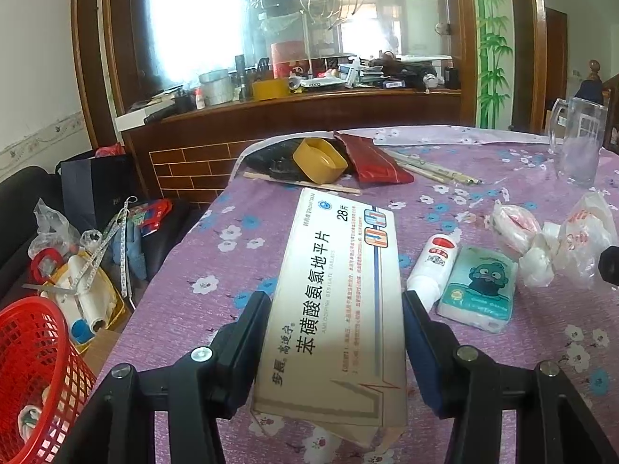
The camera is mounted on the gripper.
If this photo were rotated a quarter turn counterclockwise, would the tissue pack end up below or above the red packet at (375, 162)?
1) below
2) above
Answer: 2) above
A graduated filter darkens the photo progressively toward its top edge. Which of the small white bottle at (431, 268) or the painted bamboo strip gets darkened more?
1) the painted bamboo strip
2) the small white bottle
Answer: 1) the painted bamboo strip
Suppose you skip the red packet at (375, 162) except when it is farther from the camera than the tissue pack. Do you skip the red packet at (375, 162)?
1) yes
2) no
Answer: 2) no
Sweeping a sheet leftward across the whole view, which ends up covered first: the tissue pack or the red packet at (375, 162)?
1) the tissue pack
2) the red packet
Answer: 1) the tissue pack
Would the test x > width / 2 evaluate to true for the painted bamboo strip?
1) yes
2) no
Answer: 1) yes
Suppose the arm on whichever side of the frame is closer handles the painted bamboo strip. Is that the left-side arm?
1) yes
2) no
Answer: 2) no
